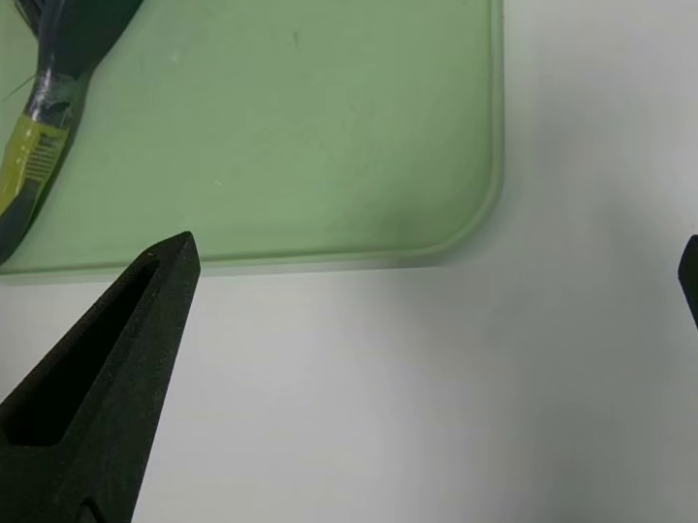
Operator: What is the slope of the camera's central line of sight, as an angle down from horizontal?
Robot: 57 degrees
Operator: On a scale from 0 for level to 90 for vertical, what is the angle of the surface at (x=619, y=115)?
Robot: 0 degrees
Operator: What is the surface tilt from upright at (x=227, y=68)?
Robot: 89 degrees
